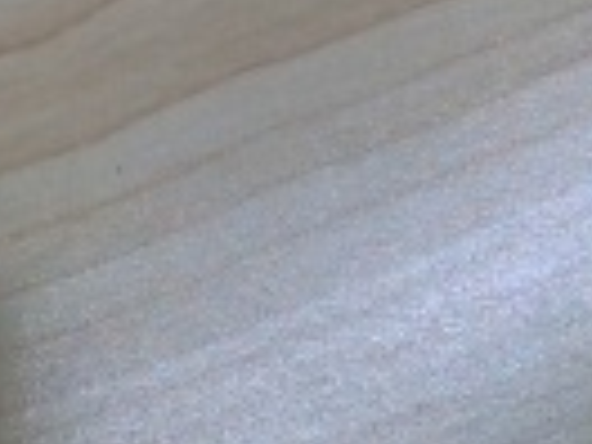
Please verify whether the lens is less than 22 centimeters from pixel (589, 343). yes
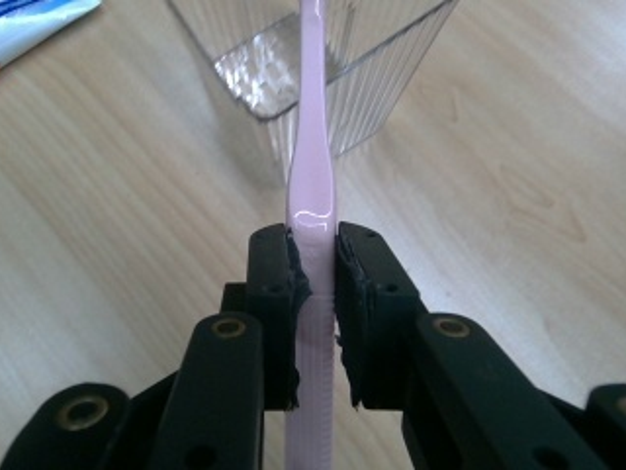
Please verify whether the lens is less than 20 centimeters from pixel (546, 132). no
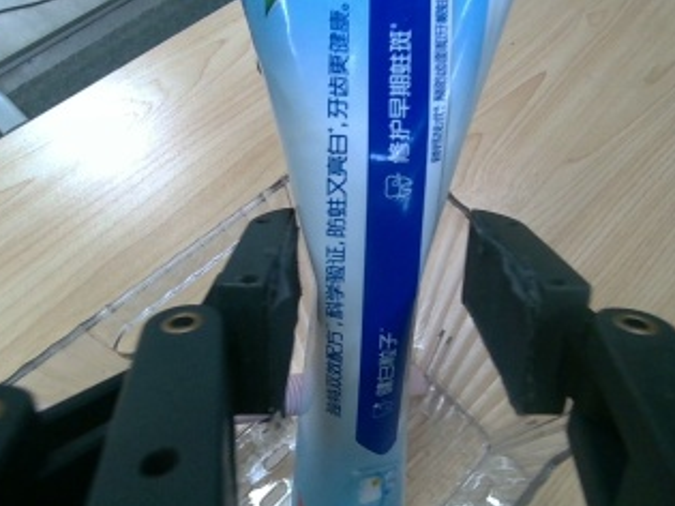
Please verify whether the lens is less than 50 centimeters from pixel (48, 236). yes
